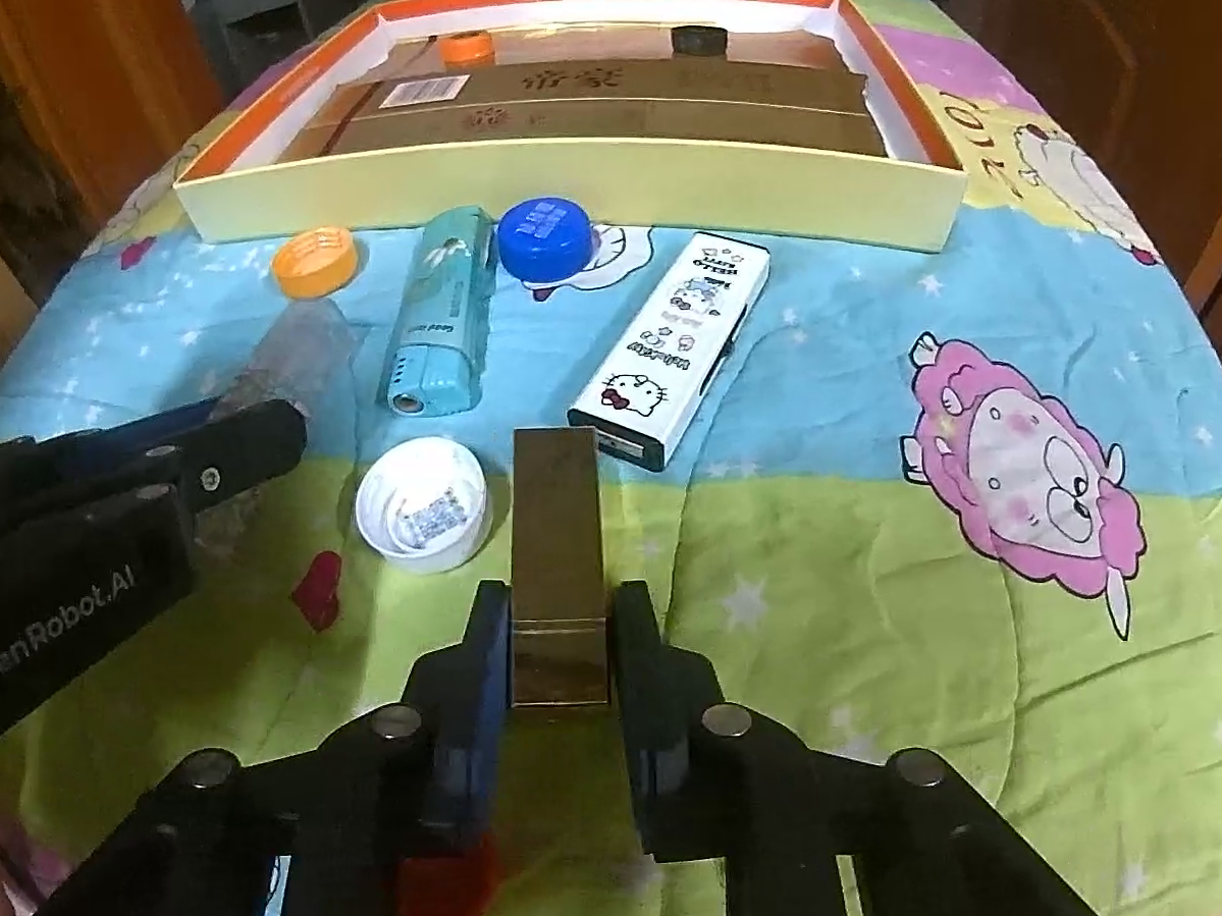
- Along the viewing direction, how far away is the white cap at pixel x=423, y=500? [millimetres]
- Close to 142 mm.
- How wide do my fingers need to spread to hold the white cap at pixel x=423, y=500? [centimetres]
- 3.1 cm
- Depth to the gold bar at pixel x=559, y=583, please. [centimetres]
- Around 11.9 cm.
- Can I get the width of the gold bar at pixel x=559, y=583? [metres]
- Around 0.018 m, I'd say.
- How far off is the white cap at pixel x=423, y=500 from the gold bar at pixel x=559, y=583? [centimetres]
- The distance is about 4.1 cm.
